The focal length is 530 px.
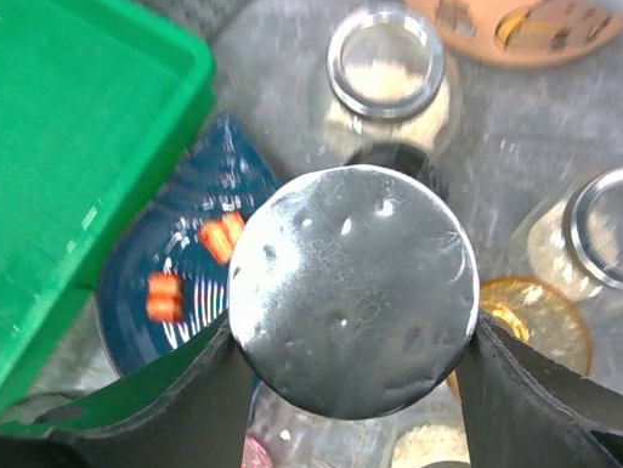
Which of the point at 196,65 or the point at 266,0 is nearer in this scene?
the point at 196,65

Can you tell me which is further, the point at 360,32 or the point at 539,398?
the point at 360,32

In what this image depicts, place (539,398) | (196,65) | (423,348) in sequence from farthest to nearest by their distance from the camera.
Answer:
1. (196,65)
2. (423,348)
3. (539,398)

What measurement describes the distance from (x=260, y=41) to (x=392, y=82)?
0.167 metres

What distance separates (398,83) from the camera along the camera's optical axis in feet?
0.978

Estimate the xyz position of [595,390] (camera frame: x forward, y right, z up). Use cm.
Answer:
(8.0, 4.6, -2.5)

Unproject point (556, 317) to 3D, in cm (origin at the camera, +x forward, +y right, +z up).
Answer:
(28.6, 14.0, -4.8)

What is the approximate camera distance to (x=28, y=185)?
1.390ft

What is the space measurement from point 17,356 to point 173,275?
10.4 cm

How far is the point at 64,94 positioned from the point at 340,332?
39.9cm

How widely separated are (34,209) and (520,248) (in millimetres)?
368

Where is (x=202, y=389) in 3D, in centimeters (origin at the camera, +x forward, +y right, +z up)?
(9.4, -1.9, -2.7)

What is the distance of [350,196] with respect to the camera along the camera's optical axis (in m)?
0.116

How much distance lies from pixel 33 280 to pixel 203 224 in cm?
13.8

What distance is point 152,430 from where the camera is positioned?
7.2 cm

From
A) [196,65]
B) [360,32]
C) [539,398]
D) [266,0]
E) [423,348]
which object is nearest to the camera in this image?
[539,398]

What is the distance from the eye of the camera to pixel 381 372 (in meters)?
0.109

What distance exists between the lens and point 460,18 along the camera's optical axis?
0.343 meters

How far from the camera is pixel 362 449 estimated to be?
364 millimetres

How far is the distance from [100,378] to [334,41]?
287 millimetres

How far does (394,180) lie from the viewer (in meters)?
0.116

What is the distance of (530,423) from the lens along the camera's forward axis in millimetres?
76

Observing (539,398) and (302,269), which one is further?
(302,269)
